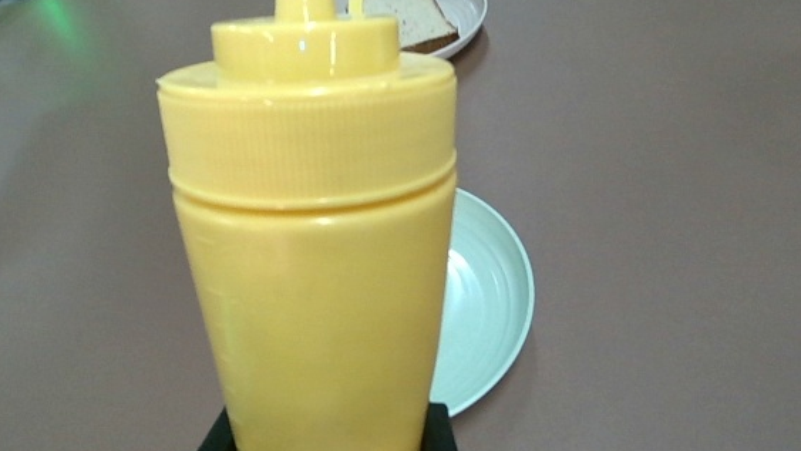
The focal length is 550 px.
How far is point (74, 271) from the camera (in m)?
0.449
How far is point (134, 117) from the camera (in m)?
0.581
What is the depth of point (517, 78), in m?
0.520
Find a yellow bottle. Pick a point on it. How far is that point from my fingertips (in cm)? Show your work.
Where the fingertips would meet: at (340, 433), depth ≈ 16.4 cm
Yellow bottle: at (310, 138), depth ≈ 8.6 cm
Ahead = object depth − fingertip depth = 8.6 − 16.4 = -7.8 cm
Right of the fingertips ≈ 0.1 cm
Down from the fingertips ≈ -7.4 cm
Distance = √(ahead² + right² + down²) = √((-7.8)² + 0.1² + (-7.4)²) = 10.8 cm
